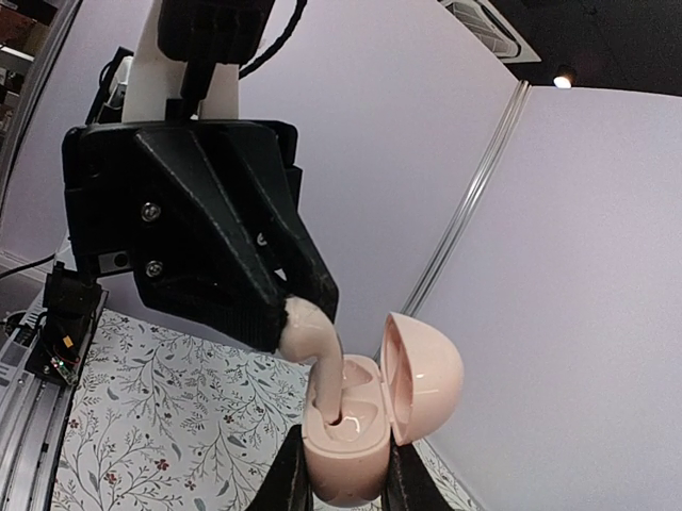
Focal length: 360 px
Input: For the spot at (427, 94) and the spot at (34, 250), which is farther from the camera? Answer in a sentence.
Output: Between the spot at (427, 94) and the spot at (34, 250), the more distant from the lens is the spot at (427, 94).
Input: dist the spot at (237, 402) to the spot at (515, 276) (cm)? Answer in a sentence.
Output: The 3D distance between the spot at (237, 402) and the spot at (515, 276) comes to 63.1 cm.
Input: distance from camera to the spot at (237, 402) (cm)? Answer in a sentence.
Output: From the lens, the spot at (237, 402) is about 58.3 cm away.
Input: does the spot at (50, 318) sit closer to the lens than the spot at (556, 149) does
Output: Yes.
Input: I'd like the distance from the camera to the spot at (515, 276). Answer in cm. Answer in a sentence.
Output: The depth at the spot at (515, 276) is 74.9 cm.
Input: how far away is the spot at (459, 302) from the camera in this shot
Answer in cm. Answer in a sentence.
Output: The distance from the camera to the spot at (459, 302) is 85.7 cm.
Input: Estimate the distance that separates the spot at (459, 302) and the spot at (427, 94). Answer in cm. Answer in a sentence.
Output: From the spot at (459, 302) to the spot at (427, 94) it is 51.1 cm.
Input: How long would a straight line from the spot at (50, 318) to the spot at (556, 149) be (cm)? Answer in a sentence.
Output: From the spot at (50, 318) to the spot at (556, 149) it is 107.3 cm.
